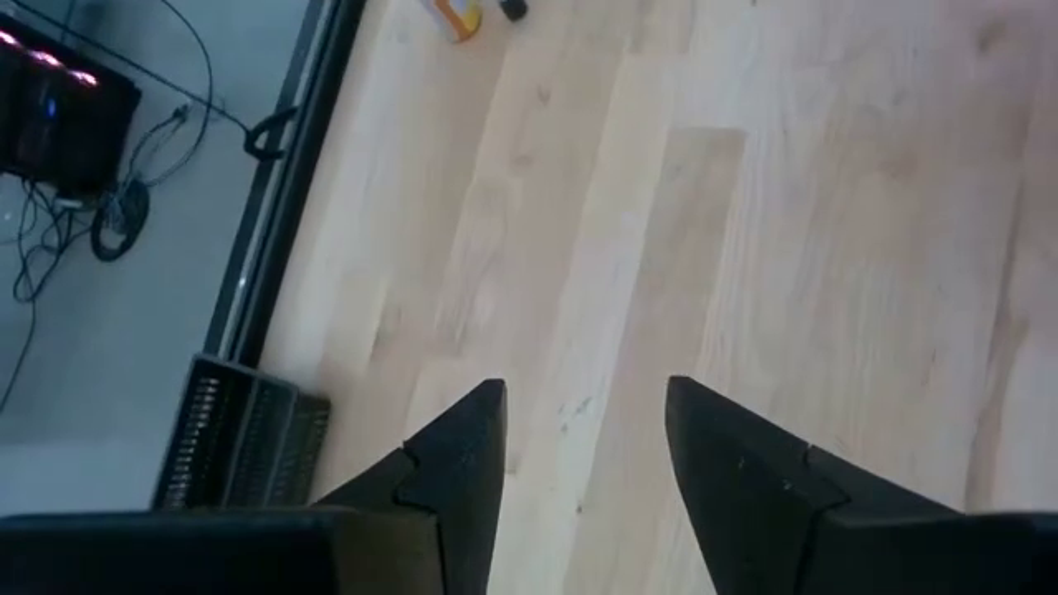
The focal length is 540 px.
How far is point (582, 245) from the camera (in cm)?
36.1
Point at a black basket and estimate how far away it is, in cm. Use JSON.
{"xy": [252, 423], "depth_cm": 43.8}
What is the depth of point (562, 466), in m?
0.340
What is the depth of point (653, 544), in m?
0.312
